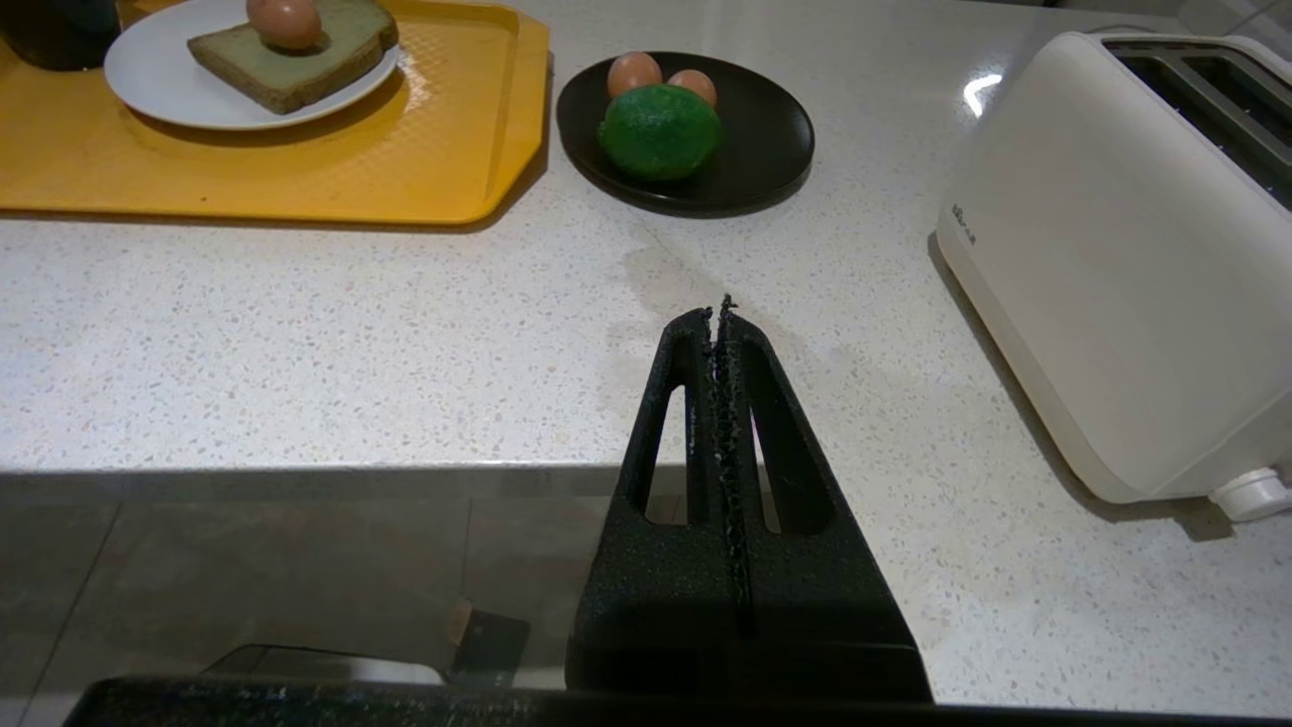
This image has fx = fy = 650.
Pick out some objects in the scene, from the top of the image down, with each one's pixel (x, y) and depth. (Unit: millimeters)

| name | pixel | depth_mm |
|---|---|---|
| bread slice | [357, 33] | 493 |
| white plate | [150, 68] | 474 |
| brown egg | [630, 71] | 475 |
| brown egg | [695, 81] | 474 |
| green avocado | [661, 132] | 422 |
| yellow tray | [444, 138] | 478 |
| black plate | [765, 152] | 484 |
| white toaster | [1117, 220] | 306 |

